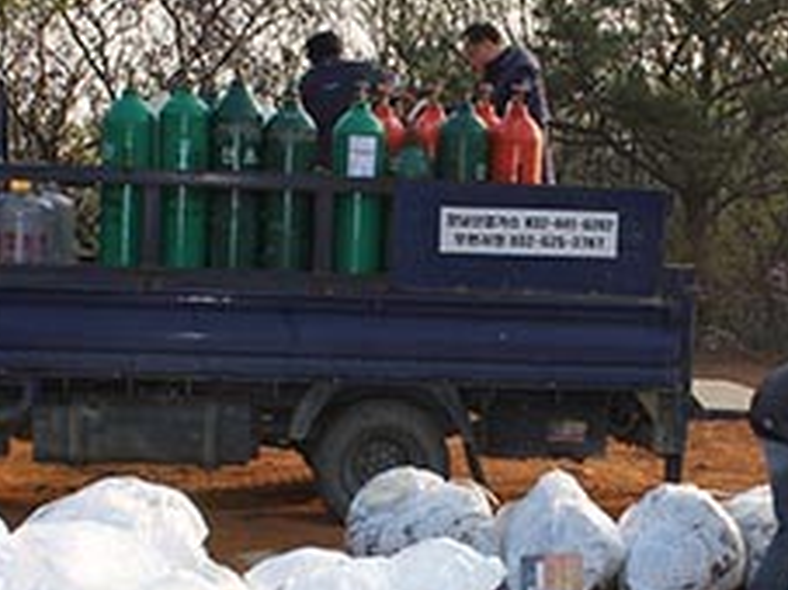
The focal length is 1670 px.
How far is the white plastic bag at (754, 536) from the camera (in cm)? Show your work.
Endpoints: (724, 498), (748, 579)
Actual size ≈ 34.3 cm
Apparent size = √((748 - 724)² + (579 - 498)²) = 84 px
Distance = focal length · actual size / apparent size = 1670 · 34.3 / 84 = 681.9 cm
